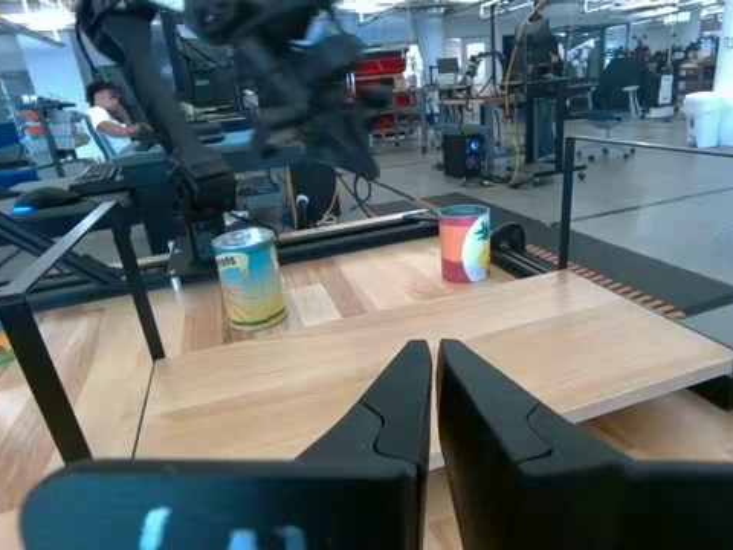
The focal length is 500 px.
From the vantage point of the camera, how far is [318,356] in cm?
39.4

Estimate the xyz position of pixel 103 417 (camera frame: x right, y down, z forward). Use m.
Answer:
(-0.223, 0.121, 0.426)

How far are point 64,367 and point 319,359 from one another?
305 mm

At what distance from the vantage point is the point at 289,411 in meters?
0.332

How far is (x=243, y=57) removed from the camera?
55.1cm

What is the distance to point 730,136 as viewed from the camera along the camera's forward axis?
11.551ft

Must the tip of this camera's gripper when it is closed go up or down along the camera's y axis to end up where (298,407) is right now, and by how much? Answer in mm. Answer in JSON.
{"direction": "down", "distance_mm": 70}

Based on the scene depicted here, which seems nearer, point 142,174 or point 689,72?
point 142,174

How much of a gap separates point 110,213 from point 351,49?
297 mm

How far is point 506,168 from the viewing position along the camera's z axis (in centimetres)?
383.9

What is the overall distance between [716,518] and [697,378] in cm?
34.1

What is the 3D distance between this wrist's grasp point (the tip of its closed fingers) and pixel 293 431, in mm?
226

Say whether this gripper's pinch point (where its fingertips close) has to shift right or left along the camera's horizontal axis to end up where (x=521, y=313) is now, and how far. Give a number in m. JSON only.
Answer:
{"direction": "right", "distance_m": 0.117}

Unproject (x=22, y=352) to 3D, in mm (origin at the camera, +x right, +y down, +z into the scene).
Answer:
(-134, 30, 197)

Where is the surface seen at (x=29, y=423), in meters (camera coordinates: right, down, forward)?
(-0.287, 0.127, 0.430)

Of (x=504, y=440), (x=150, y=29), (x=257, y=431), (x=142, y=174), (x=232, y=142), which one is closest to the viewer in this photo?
(x=504, y=440)

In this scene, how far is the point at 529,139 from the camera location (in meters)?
3.739

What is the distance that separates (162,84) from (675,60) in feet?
13.921

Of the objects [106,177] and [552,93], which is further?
[552,93]

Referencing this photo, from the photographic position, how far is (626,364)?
0.327 meters

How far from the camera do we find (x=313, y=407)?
33.2cm

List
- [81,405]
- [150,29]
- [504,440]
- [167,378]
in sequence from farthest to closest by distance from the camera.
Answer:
[150,29] > [81,405] > [167,378] > [504,440]

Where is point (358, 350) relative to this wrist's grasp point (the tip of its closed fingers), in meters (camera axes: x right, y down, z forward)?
(-0.022, 0.041, 0.289)

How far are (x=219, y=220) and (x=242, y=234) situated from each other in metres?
0.189

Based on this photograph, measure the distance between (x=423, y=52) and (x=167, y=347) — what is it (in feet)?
12.061

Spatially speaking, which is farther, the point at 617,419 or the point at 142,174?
the point at 142,174

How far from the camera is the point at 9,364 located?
54.2 cm
